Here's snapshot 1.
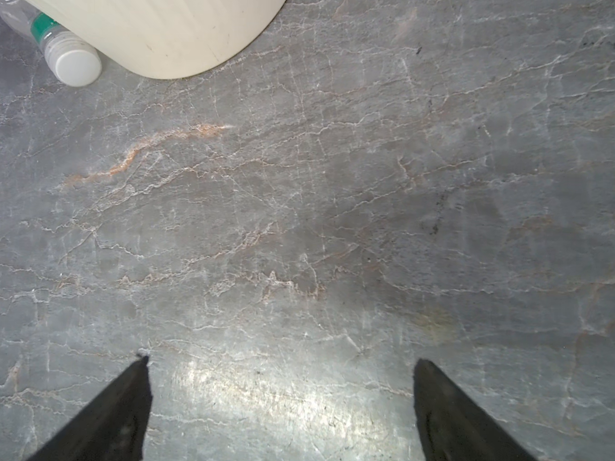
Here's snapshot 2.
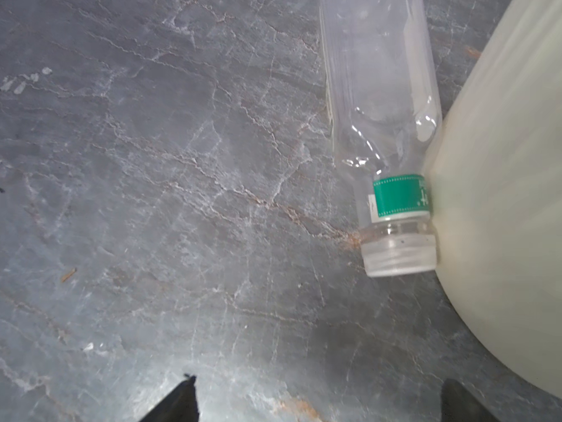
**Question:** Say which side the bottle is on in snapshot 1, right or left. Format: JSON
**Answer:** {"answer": "left"}

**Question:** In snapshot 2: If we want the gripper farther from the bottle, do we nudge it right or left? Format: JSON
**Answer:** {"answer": "left"}

